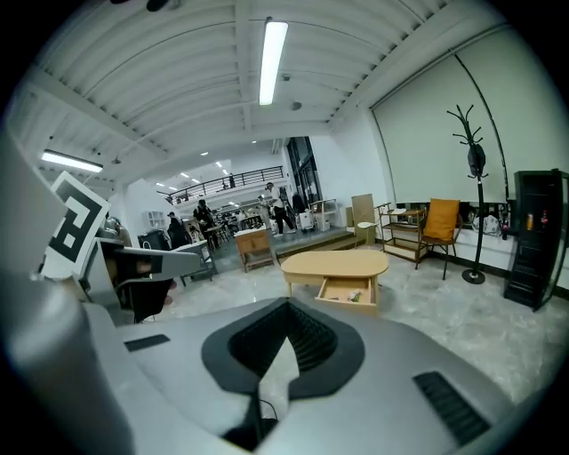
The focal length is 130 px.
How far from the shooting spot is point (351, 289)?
90.2 cm

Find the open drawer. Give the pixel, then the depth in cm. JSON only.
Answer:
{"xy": [348, 291], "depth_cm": 90.2}

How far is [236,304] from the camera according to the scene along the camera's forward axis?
5.100ft

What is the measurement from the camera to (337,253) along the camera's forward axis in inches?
52.45

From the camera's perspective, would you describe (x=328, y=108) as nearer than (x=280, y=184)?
Yes

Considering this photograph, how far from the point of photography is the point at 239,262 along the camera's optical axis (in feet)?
9.068

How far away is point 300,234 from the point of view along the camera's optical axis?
11.433ft

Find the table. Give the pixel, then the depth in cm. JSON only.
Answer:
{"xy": [334, 264], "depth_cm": 111.5}

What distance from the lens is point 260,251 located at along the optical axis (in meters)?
2.745

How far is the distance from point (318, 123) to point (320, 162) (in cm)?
125.2

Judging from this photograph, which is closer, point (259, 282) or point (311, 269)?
point (311, 269)

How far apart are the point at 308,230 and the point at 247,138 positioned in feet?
8.756

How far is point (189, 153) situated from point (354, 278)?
3.453 m

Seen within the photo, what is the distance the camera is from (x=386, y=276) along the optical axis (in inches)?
54.36

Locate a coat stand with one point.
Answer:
(476, 160)

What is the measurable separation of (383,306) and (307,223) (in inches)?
106.01

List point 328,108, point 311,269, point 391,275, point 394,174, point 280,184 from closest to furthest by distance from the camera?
point 311,269 → point 391,275 → point 394,174 → point 328,108 → point 280,184

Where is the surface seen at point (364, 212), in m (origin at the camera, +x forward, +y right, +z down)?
(2.576, 1.608, -0.379)

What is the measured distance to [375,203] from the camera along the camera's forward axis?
225.0 centimetres

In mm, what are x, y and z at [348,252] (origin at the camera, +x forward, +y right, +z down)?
(1286, 618, 222)
